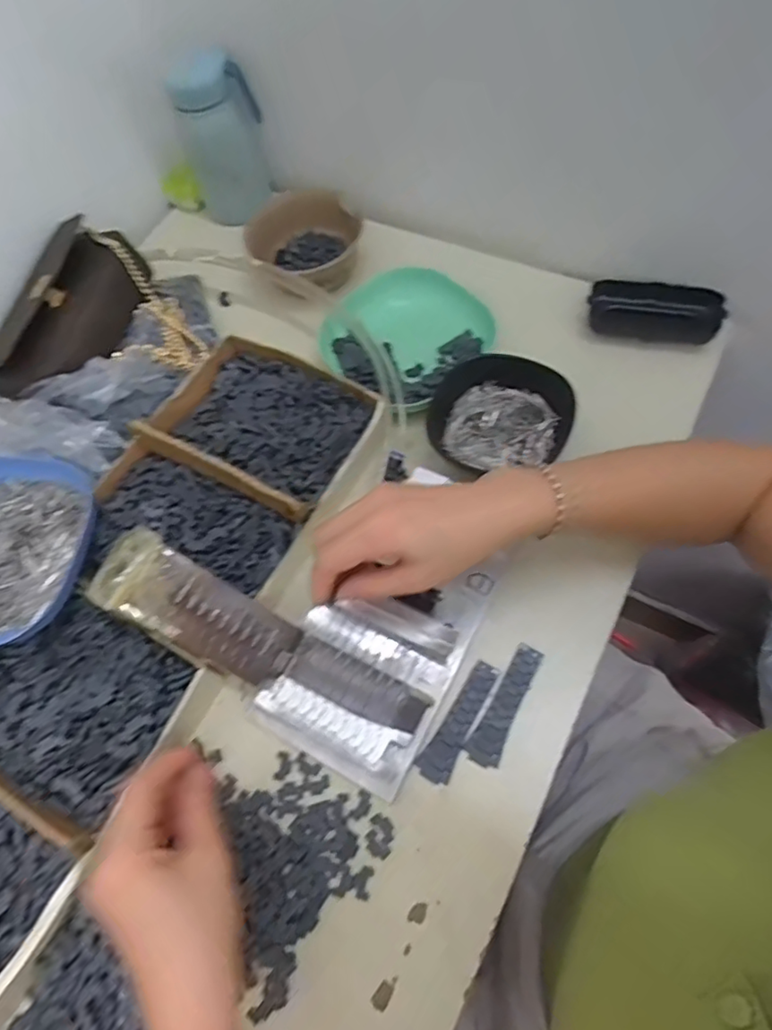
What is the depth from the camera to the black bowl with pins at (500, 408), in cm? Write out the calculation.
Edge pixels: (426, 414), (575, 414)
True size across the line of sight ≈ 11.8 cm
Size in the image = 575 - 426 = 149 px
Focal length ≈ 590 px
Distance from the camera = focal length * true size / size in the image = 590 * 11.8 / 149 = 46.7 cm
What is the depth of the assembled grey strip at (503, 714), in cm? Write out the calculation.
Edge pixels: (534, 648), (476, 764)
True size across the line of sight ≈ 8.8 cm
Size in the image = sqrt((534 - 476)^2 + (764 - 648)^2) = 130 px
Distance from the camera = focal length * true size / size in the image = 590 * 8.8 / 130 = 39.9 cm
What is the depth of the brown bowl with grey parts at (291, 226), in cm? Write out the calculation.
Edge pixels: (244, 226), (352, 274)
True size across the line of sight ≈ 11.4 cm
Size in the image = sqrt((352 - 244)^2 + (274 - 226)^2) = 118 px
Distance from the camera = focal length * true size / size in the image = 590 * 11.4 / 118 = 57.0 cm
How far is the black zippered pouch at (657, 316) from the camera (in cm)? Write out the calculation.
Edge pixels: (588, 307), (727, 316)
True size across the line of sight ≈ 12.1 cm
Size in the image = sqrt((727 - 588)^2 + (316 - 307)^2) = 139 px
Distance from the camera = focal length * true size / size in the image = 590 * 12.1 / 139 = 51.4 cm
